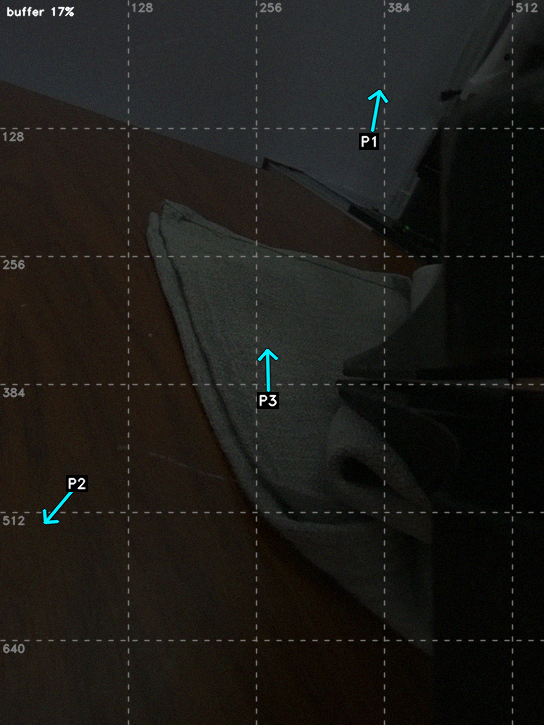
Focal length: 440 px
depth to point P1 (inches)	28
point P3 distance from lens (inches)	6
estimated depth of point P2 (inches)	3
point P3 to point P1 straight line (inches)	28
